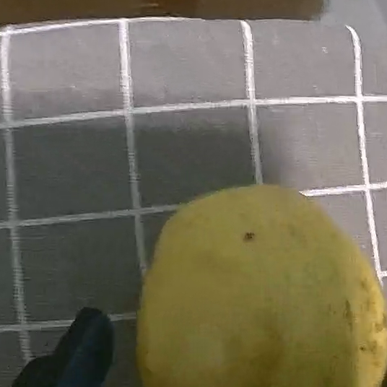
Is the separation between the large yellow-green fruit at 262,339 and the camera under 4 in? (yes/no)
yes

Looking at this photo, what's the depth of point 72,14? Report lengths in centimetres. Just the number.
32.7

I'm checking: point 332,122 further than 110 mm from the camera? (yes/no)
yes

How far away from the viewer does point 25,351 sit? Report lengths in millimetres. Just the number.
125

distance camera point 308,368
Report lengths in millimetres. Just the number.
79

